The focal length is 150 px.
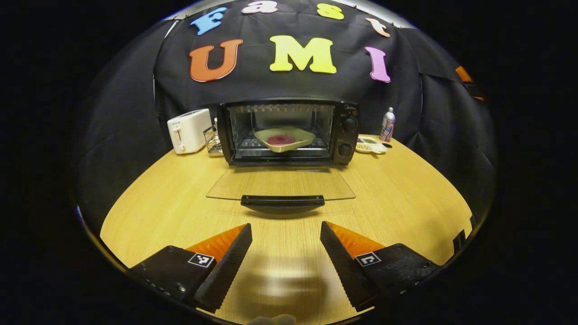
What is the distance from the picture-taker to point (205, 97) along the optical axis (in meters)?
0.55

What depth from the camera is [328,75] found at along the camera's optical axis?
0.55 meters

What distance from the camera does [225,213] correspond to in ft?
0.75

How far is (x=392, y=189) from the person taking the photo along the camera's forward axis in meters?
0.27

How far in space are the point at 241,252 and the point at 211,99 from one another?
2.407ft

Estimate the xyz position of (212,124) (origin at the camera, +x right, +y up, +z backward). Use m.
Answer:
(-0.375, 0.231, -0.614)

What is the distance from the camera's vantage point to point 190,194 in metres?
0.26

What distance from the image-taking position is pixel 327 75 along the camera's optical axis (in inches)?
21.70

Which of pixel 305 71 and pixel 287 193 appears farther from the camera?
pixel 305 71

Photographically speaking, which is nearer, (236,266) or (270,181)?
(236,266)

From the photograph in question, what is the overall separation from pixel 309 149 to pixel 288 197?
6.81 inches

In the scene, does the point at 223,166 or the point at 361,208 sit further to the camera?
the point at 223,166

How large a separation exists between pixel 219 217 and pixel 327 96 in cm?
69.0

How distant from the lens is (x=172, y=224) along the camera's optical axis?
0.18 m

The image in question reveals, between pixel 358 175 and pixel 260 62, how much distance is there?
2.253 feet

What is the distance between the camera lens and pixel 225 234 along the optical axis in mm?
111

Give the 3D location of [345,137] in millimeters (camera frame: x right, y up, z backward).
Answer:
(130, 72, -303)

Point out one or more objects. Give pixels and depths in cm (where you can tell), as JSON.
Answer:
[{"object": "black handle", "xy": [283, 202], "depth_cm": 20.9}, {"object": "table", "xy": [406, 203], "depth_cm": 22.5}, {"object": "metal bottle", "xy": [387, 124], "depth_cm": 49.2}, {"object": "black electric oven", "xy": [289, 132], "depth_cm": 40.9}, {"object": "small wire rack", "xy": [212, 140]}, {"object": "white toaster", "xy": [188, 131], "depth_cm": 38.8}]
